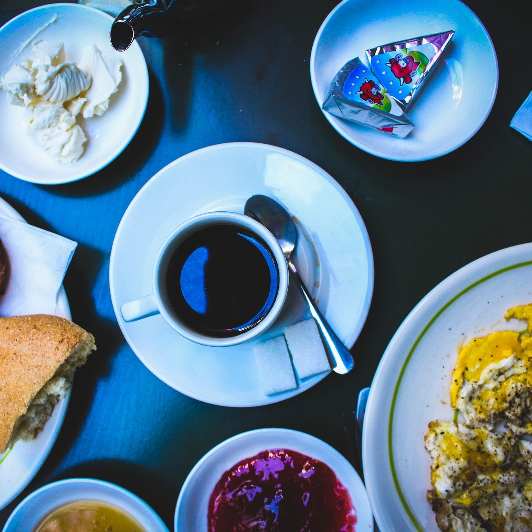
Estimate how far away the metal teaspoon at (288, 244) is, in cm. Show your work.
Edges: (254, 194), (353, 367)
True size parallel to the image plane ≈ 11.9 cm
Apparent size = √((353 - 254)² + (367 - 194)²) = 199 px
Focal length ≈ 770 px
Distance = focal length × true size / apparent size = 770 × 11.9 / 199 = 46.0 cm
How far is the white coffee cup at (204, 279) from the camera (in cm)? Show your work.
Edges: (122, 305), (283, 305)
True size parallel to the image plane ≈ 9.1 cm
Apparent size = 283 - 122 = 161 px
Distance = focal length × true size / apparent size = 770 × 9.1 / 161 = 43.5 cm
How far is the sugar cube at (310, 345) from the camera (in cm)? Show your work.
Edges: (297, 322), (315, 375)
True size parallel to the image plane ≈ 3.3 cm
Apparent size = √((315 - 297)² + (375 - 322)²) = 56 px
Distance = focal length × true size / apparent size = 770 × 3.3 / 56 = 45.4 cm
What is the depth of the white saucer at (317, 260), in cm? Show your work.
Edges: (240, 142), (240, 407)
True size parallel to the image plane ≈ 16.0 cm
Apparent size = 407 - 142 = 265 px
Distance = focal length × true size / apparent size = 770 × 16.0 / 265 = 46.5 cm
